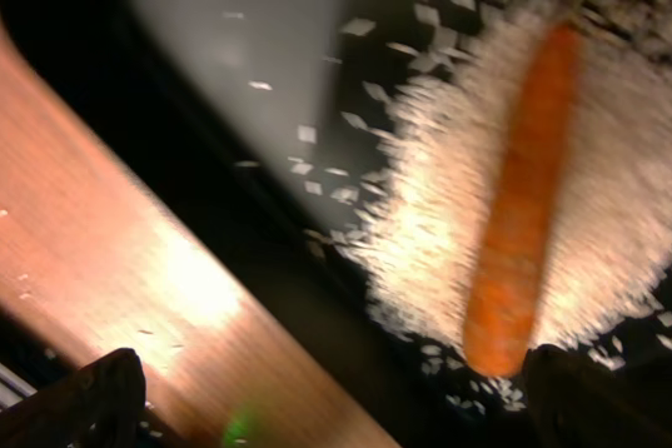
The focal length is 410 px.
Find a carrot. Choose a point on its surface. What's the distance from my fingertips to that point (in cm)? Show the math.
Where the fingertips would meet: at (327, 370), depth ~ 9.5 cm
Carrot: at (522, 214), depth ~ 13.3 cm
Ahead = object depth - fingertip depth = 13.3 - 9.5 = 3.8 cm
Right of the fingertips ~ 6.4 cm
Down from the fingertips ~ -3.8 cm
Total distance = sqrt(ahead**2 + right**2 + down**2) = sqrt(3.8**2 + 6.4**2 + (-3.8)**2) = 8.4 cm
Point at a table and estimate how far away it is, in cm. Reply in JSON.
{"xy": [90, 214], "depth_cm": 18.2}
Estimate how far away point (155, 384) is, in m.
0.23
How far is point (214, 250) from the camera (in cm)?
13.3
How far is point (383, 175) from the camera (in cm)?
15.5
